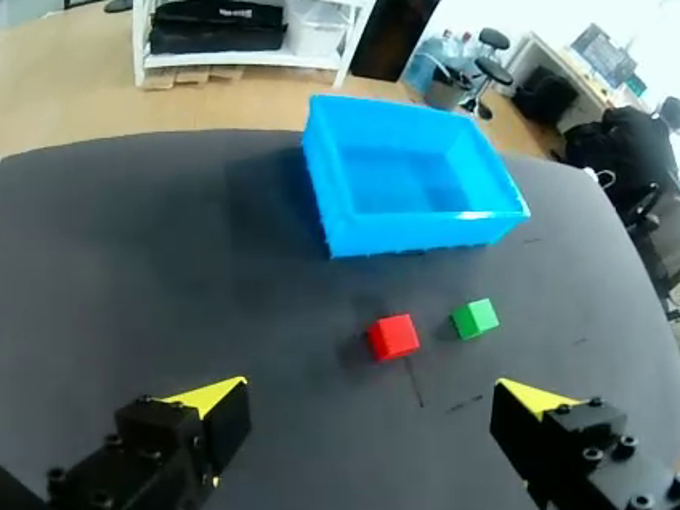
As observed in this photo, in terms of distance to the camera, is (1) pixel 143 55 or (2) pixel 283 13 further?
(2) pixel 283 13

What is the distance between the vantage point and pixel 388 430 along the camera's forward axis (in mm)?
248

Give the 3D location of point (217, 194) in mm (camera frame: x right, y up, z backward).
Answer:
(-125, 61, -323)

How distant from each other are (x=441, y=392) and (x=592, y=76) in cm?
293.5

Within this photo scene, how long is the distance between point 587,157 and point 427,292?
5.773 ft

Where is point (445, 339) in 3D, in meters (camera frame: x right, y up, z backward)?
(0.101, -0.082, -0.308)

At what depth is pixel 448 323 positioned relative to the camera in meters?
0.319

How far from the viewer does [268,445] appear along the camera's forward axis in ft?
0.712

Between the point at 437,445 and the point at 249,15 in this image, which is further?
the point at 249,15

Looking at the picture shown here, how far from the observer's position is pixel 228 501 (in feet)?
0.606

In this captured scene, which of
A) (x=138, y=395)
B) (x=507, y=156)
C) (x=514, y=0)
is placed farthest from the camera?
(x=514, y=0)

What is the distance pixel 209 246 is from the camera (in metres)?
0.292

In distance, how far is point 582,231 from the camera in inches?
19.61

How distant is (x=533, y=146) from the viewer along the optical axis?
2.187 metres

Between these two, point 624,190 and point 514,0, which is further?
point 514,0

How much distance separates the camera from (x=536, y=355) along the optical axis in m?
0.329

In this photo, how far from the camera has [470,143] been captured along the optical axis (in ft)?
1.339

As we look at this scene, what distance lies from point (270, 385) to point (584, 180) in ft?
2.545

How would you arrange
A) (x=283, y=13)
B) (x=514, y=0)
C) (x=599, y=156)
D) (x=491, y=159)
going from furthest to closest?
(x=514, y=0), (x=283, y=13), (x=599, y=156), (x=491, y=159)

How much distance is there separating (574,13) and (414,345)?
10.201 feet

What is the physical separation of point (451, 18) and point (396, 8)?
0.581 m

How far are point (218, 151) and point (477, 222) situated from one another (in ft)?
0.949

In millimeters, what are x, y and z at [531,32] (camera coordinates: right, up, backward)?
(1453, 1772, -1907)
